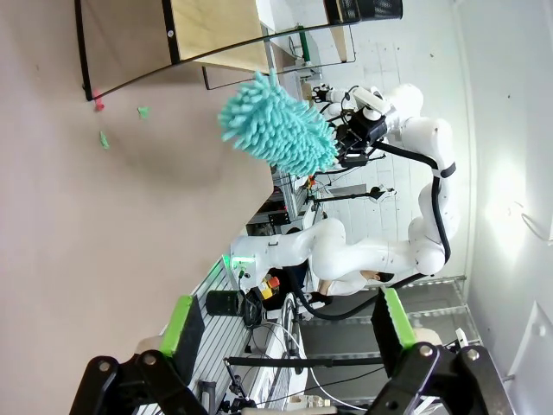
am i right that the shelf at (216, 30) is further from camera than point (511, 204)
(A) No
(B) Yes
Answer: A
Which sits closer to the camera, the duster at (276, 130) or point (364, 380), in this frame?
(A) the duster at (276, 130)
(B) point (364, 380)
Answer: A
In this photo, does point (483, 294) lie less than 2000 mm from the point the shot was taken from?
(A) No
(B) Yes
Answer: A
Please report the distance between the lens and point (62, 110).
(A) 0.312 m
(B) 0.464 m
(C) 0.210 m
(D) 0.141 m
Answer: A
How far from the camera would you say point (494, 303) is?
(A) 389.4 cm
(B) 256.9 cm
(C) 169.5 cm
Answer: B
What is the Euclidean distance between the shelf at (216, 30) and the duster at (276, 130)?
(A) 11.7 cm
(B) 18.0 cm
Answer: B
